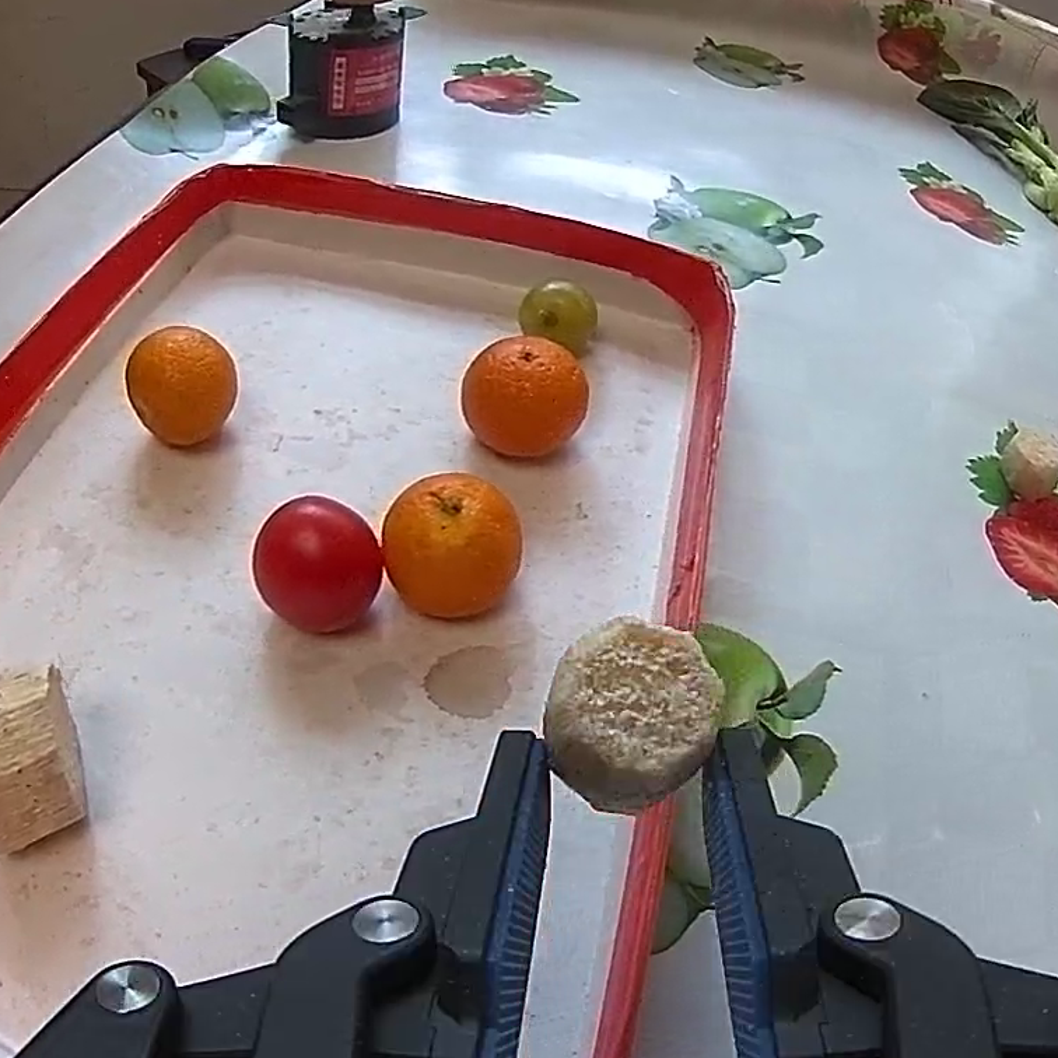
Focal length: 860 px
If this photo were printed on thin paper and held up to a light, would the beige sugarcane chunk look to the left or right of the red tomato at (315, 563) when seen from the back?
left

If this photo were flipped top-to-bottom, would the beige sugarcane chunk appear to the right or left of the red tomato at (315, 563)?
right

If a depth map placed the beige sugarcane chunk at the distance where the red tomato at (315, 563) really is, would the mapped distance for the beige sugarcane chunk be too low or too high?
too high

